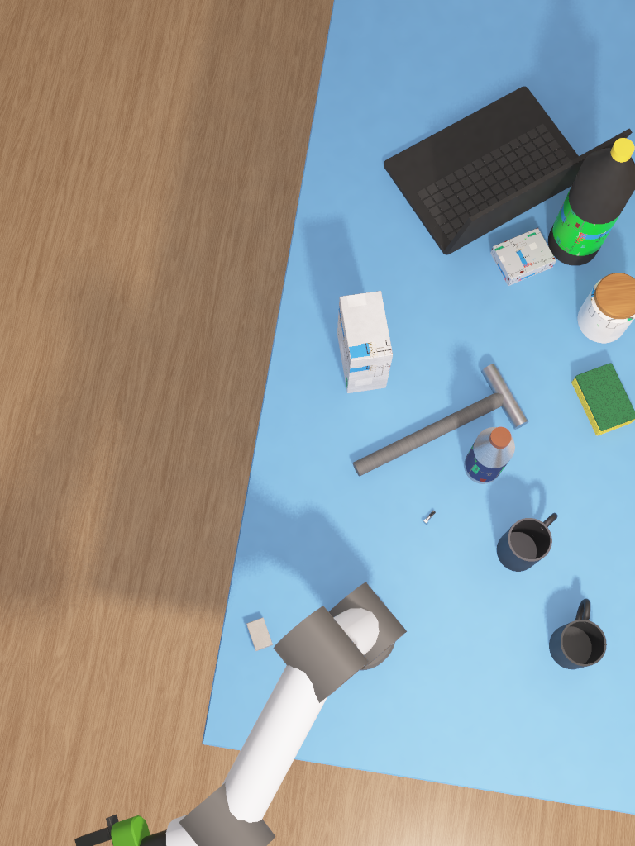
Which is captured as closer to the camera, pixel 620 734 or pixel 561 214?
pixel 620 734

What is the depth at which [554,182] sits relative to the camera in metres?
1.730

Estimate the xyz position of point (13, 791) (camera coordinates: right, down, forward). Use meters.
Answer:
(-0.615, 0.745, 2.184)

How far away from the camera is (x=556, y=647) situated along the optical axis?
1612 millimetres

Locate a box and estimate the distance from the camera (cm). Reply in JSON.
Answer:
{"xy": [364, 341], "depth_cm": 162.4}

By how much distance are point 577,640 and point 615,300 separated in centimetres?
53.2

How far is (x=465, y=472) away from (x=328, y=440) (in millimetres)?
226

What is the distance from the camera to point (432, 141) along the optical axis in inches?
74.26

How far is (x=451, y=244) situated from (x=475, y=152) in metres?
0.212

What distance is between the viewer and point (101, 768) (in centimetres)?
219.7

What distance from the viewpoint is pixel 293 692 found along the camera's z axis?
4.334 feet

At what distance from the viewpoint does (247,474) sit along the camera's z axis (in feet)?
7.770

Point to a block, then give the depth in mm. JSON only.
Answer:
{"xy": [260, 634], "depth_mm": 1644}

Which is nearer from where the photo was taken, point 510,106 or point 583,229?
point 583,229

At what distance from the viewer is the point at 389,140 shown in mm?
1900

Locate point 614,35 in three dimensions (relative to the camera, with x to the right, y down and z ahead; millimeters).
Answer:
(540, -704, 1962)

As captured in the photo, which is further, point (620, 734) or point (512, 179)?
point (512, 179)

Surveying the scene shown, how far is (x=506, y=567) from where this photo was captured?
1.687 meters

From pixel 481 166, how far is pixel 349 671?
966 mm
